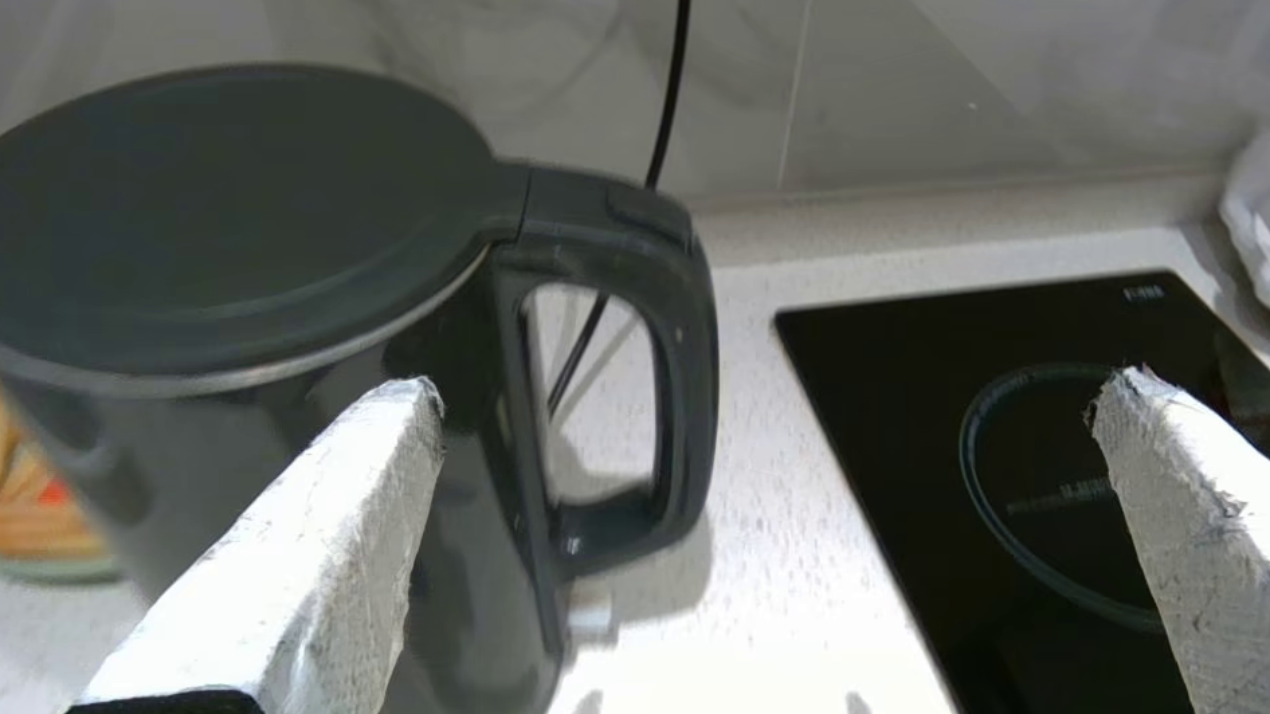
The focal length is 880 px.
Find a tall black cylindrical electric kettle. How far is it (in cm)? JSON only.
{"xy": [246, 239], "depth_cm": 19.6}
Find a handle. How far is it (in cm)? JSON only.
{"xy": [604, 232], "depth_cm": 21.9}
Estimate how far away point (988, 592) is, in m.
0.43
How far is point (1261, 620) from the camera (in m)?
0.08
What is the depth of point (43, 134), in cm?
21.6
